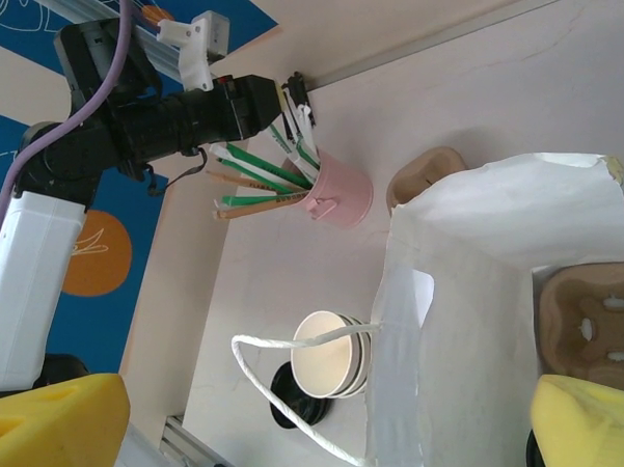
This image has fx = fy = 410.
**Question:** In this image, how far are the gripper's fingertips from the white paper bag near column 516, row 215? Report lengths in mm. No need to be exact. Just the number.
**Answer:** 194

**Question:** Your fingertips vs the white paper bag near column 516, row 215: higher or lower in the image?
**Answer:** lower

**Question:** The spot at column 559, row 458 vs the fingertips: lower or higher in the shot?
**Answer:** lower

